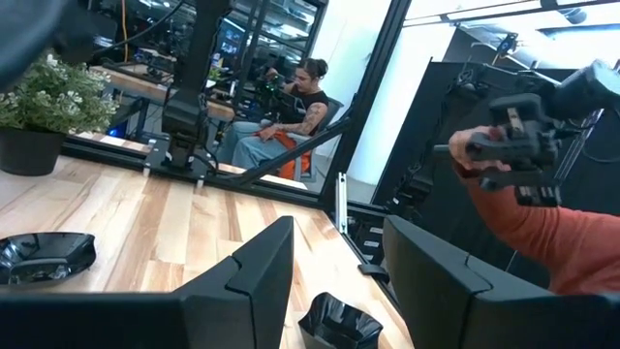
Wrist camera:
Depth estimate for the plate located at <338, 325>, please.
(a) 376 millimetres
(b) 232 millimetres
(a)

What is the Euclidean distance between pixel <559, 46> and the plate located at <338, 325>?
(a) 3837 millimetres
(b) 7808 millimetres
(a)

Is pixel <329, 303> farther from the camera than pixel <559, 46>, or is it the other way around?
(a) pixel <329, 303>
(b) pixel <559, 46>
(b)

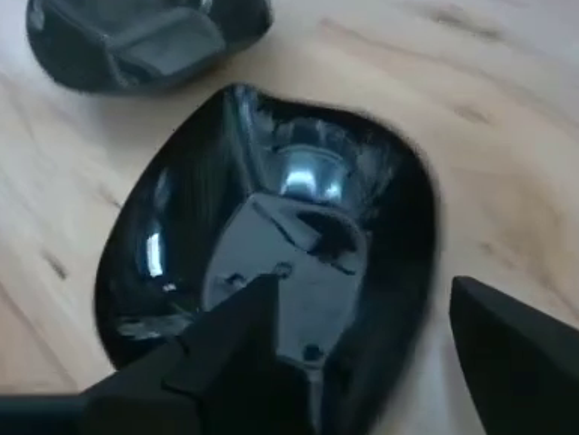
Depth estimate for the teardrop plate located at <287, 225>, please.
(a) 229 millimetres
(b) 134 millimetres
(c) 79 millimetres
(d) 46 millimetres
(b)

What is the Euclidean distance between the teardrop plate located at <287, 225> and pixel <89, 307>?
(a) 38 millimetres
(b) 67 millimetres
(b)

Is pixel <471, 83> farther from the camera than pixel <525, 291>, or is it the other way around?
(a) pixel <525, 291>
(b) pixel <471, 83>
(b)

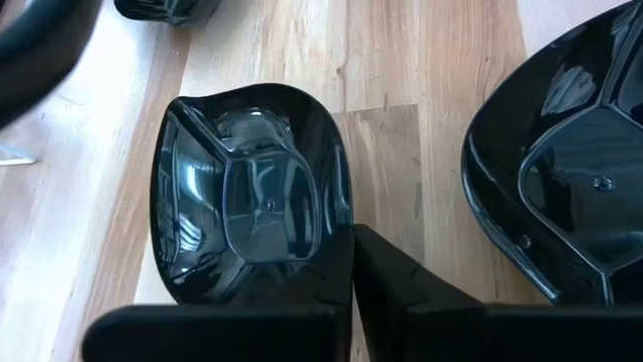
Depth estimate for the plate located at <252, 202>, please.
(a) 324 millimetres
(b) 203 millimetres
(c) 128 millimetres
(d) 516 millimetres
(c)

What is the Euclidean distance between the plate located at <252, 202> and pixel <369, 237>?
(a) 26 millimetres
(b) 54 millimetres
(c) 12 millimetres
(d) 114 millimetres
(b)

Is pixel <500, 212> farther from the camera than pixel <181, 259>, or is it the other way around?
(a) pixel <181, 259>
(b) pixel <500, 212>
(a)

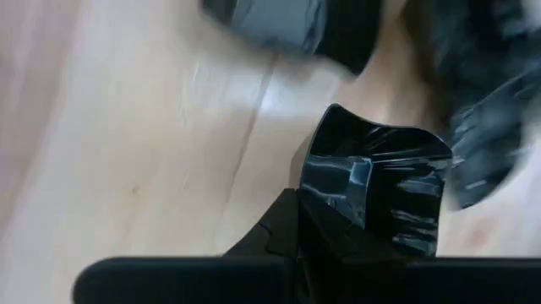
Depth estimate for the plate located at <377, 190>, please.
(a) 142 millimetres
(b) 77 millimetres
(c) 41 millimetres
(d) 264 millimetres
(a)

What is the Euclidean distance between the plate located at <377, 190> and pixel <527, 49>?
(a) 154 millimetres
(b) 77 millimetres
(a)

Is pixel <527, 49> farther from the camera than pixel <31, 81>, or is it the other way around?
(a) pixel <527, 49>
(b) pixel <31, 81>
(a)

